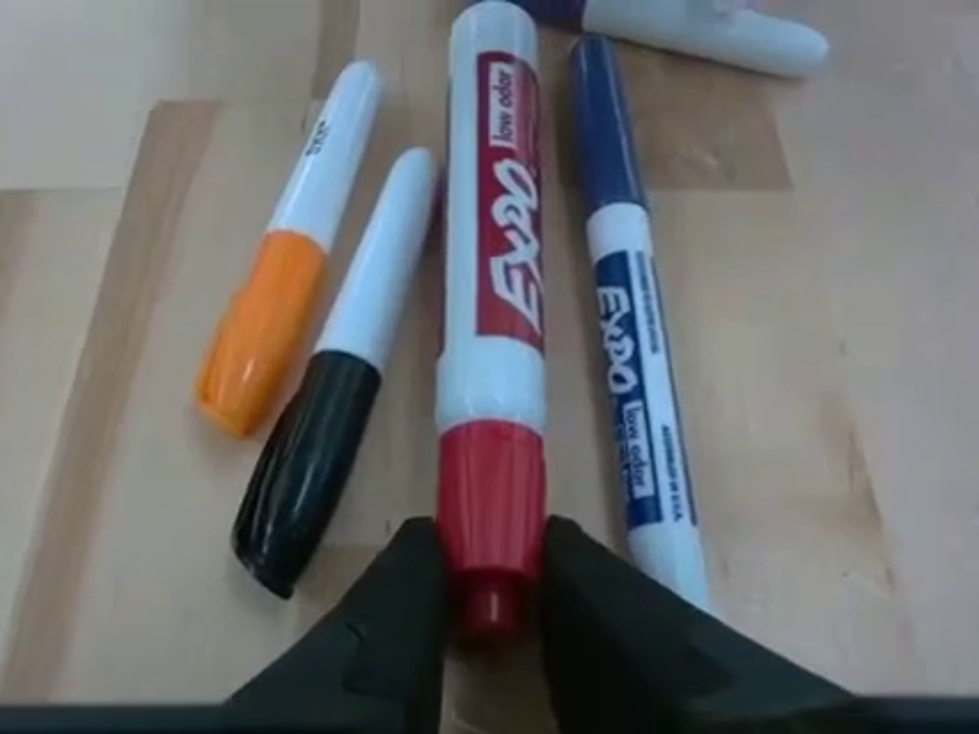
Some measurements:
1. If the red-capped marker @ (489, 375) and the blue marker @ (668, 551) swapped places, would the red-capped marker @ (489, 375) end up farther left in the picture?
No.
2. If your gaze crosses the photo side to side and lands on the blue marker @ (668, 551) earlier than the red-capped marker @ (489, 375), which edge is it heading toward, left or right?
Left.
3. A bar sliding in from the right side of the image would reach which one last, the red cap @ (494, 469) or the orange-capped marker @ (264, 322)?
The orange-capped marker.
4. If the red cap @ (494, 469) and the black-capped marker @ (306, 466) were swept rightward together in the camera's view, which of the red cap @ (494, 469) or the black-capped marker @ (306, 466) would be at the back, liable to be bumped from behind?
The black-capped marker.
